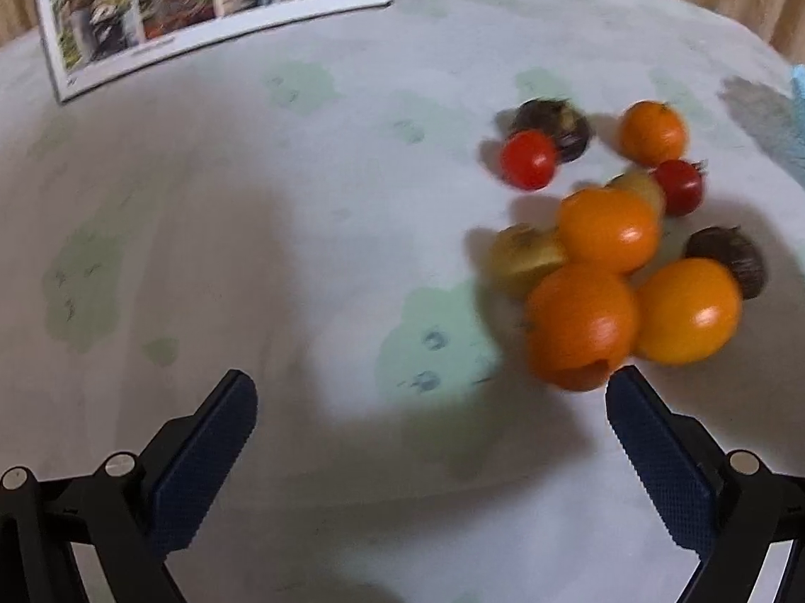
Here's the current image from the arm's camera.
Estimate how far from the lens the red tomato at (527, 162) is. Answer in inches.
About 7.3 in

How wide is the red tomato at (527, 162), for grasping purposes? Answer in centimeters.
About 2.6 cm

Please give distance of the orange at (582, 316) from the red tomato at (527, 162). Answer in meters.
About 0.090 m

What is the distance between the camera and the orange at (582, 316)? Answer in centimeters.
About 11.5 cm

